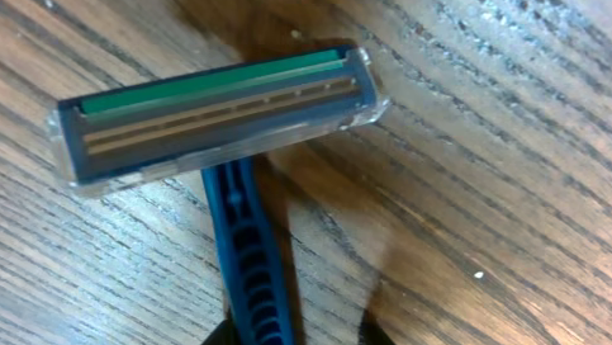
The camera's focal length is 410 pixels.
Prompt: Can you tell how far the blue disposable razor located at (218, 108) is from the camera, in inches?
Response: I'd estimate 2.3 inches.

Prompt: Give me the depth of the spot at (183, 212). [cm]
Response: Looks like 8.1 centimeters.

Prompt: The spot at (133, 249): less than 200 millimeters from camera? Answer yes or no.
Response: Yes

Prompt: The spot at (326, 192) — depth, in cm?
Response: I'd estimate 7.7 centimeters.

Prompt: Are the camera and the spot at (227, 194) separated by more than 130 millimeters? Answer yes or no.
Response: No

